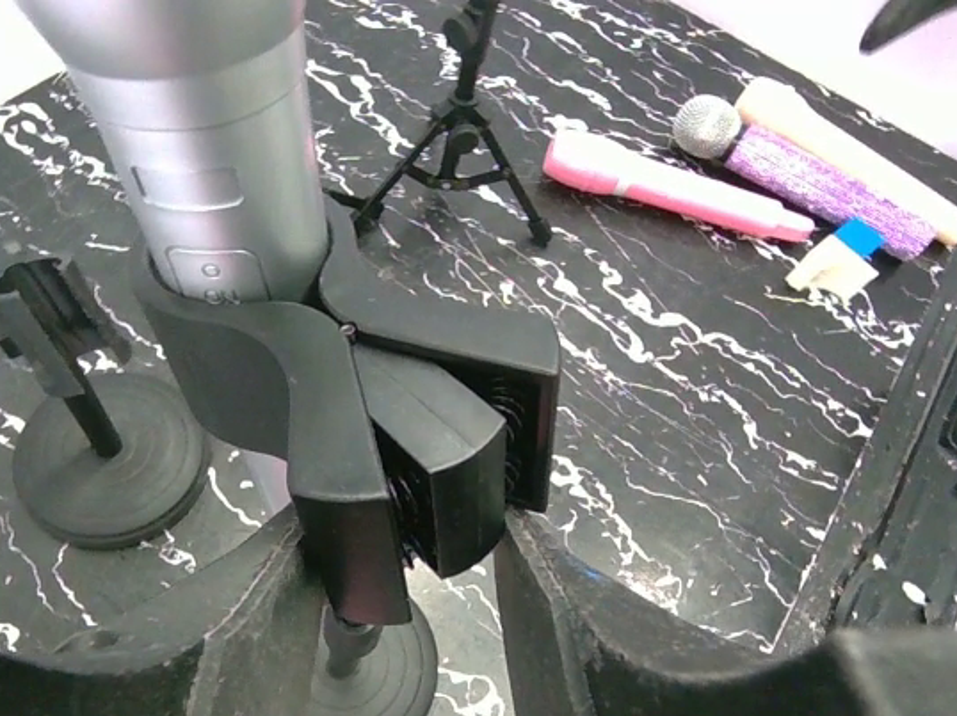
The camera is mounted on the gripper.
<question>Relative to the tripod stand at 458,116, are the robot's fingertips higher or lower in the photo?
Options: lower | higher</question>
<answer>lower</answer>
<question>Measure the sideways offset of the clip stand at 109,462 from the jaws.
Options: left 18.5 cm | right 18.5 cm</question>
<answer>left 18.5 cm</answer>
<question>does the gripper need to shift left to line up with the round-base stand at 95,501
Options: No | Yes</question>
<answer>Yes</answer>
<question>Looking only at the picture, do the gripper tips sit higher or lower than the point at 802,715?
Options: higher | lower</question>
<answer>higher</answer>
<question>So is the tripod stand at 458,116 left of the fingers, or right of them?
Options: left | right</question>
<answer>right</answer>
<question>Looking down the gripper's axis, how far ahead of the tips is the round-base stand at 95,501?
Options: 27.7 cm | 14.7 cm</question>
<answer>14.7 cm</answer>
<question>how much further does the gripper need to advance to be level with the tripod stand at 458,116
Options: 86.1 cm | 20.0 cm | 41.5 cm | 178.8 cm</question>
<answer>41.5 cm</answer>
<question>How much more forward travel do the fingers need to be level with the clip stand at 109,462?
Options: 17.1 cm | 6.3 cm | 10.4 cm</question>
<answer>17.1 cm</answer>
